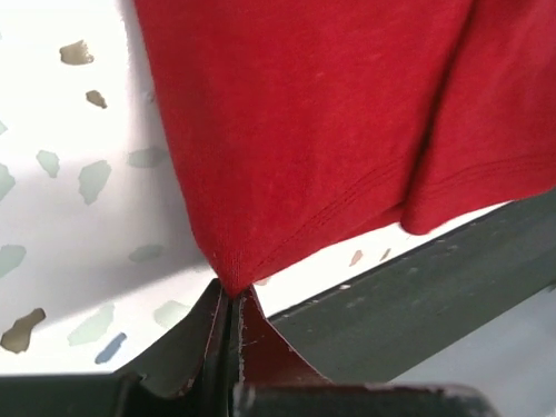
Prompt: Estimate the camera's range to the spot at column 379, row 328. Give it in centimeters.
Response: 25.1 centimeters.

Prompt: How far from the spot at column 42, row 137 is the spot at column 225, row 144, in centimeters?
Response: 5.2 centimeters.

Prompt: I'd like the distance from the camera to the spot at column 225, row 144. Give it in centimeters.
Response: 13.6 centimeters.

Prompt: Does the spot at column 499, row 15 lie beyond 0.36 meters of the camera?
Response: No.

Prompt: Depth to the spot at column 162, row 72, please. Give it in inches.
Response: 4.6 inches.

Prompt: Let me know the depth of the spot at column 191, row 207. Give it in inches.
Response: 5.5 inches.

